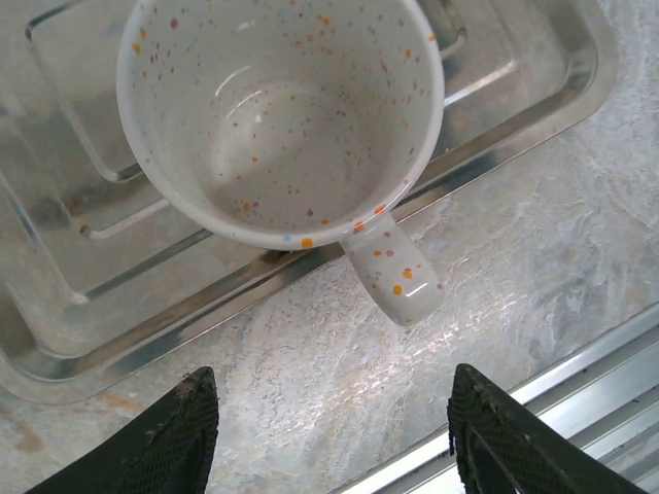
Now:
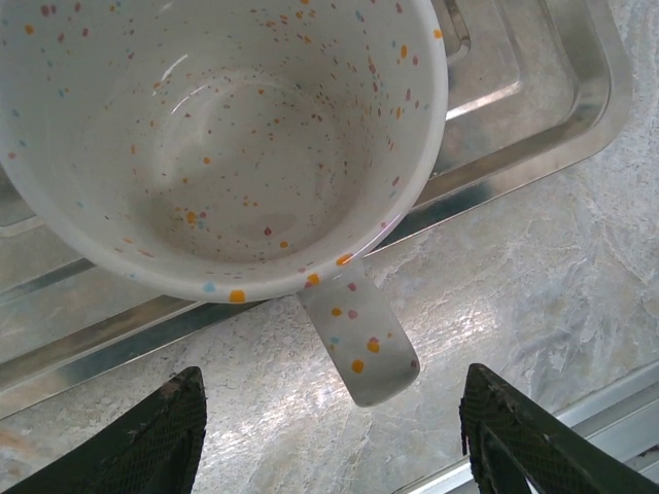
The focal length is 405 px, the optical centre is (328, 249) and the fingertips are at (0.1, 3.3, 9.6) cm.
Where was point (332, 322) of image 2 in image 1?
[375, 261]
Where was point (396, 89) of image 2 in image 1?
[405, 82]
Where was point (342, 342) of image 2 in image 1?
[384, 273]
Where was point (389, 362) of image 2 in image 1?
[421, 285]
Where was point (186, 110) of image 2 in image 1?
[234, 120]
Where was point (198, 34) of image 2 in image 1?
[242, 58]
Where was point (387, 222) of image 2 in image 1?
[409, 180]
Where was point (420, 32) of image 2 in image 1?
[419, 38]
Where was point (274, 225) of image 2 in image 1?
[315, 207]
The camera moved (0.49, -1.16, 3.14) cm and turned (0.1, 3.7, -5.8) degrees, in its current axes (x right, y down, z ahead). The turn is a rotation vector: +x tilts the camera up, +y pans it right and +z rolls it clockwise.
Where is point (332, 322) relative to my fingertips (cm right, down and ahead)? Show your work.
Match in image 1: (375, 261)
Lens distortion: small
With the camera's turn undone = (375, 261) rotated by (-0.1, -3.7, 5.8) degrees = (347, 265)
Disparity in y = 265 - 322 = -57 px
Pixels from centre = 265 - 249 = 16 px
Depth = (focal length · move down - pixels from centre · move ahead) / disparity = (405 · (-1.16) - 16 · 3.14) / (-57) = (-469.8 - 50.24) / (-57) = -520.04 / (-57) = 9.1 cm
Right of the camera = (x - centre x) · depth / focal length = (332 - 328) · 9.1 / 405 = 0.1 cm
Down from the camera = (y - centre y) · depth / focal length = (322 - 249) · 9.1 / 405 = 1.6 cm
From the fingertips = (right, down, depth) - fingertips = (0.1, 1.6, 9.1) - (0.1, 3.3, 9.6) = (0.0, -1.7, -0.5) cm
Between the fingers? maybe
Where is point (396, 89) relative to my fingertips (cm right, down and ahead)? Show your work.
Match in image 1: (405, 82)
Lens distortion: small
With the camera's turn undone = (405, 82) rotated by (-0.1, -3.7, 5.8) degrees = (394, 92)
Disparity in y = 92 - 89 = 3 px, too small to triangulate
Depth ≈ 9.9 cm
Right of the camera = (x - centre x) · depth / focal length = (396 - 328) · 9.9 / 405 = 1.7 cm
Down from the camera = (y - centre y) · depth / focal length = (89 - 249) · 9.9 / 405 = -3.9 cm
From the fingertips = (right, down, depth) - fingertips = (1.7, -3.9, 9.9) - (0.1, 3.3, 9.6) = (1.6, -7.2, 0.3) cm
Between the fingers? no
